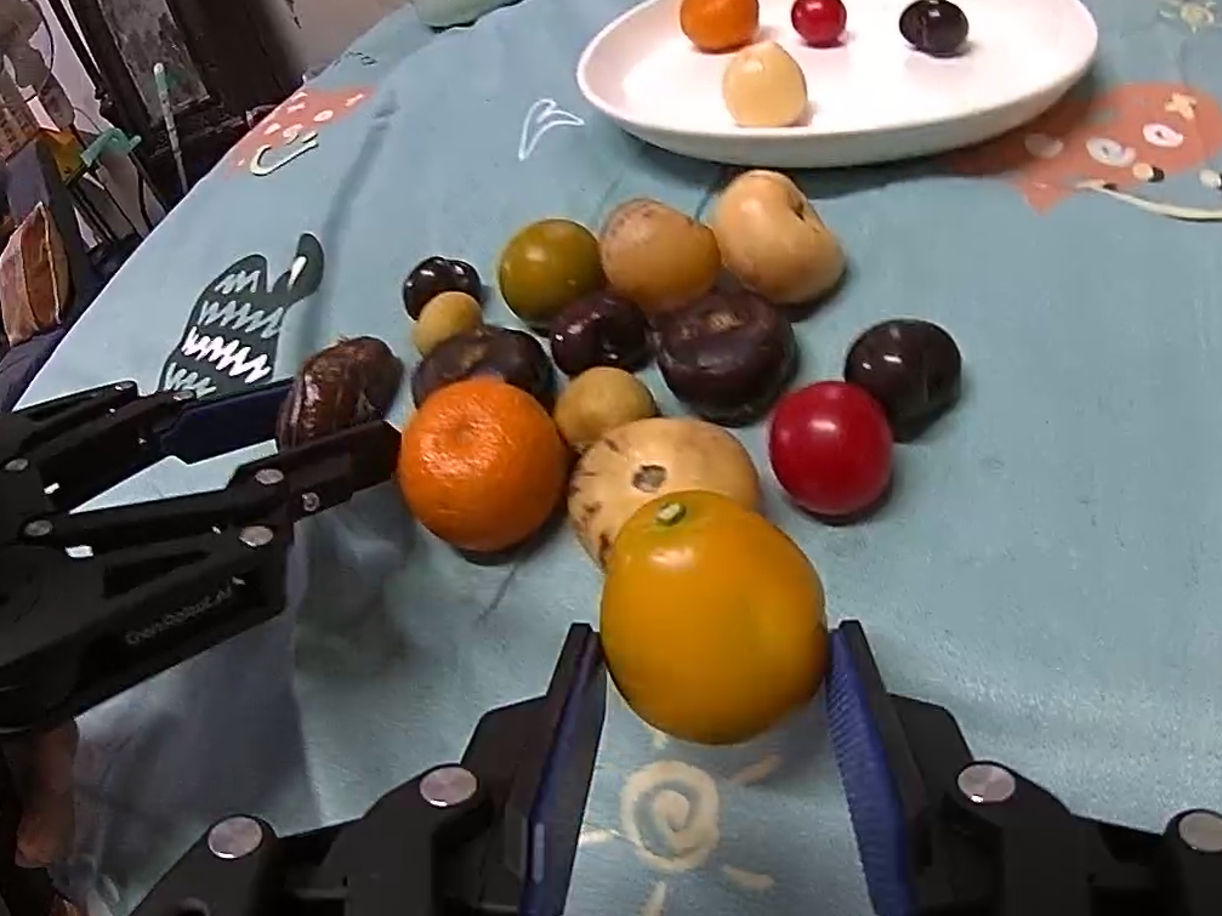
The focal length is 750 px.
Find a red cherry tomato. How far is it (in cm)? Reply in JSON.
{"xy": [828, 432], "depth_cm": 17.5}
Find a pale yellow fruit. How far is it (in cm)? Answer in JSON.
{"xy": [606, 399], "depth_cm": 20.5}
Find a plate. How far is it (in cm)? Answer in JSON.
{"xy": [882, 97], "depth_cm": 30.8}
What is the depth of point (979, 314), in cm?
21.6
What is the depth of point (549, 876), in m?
0.069
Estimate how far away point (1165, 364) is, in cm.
19.0
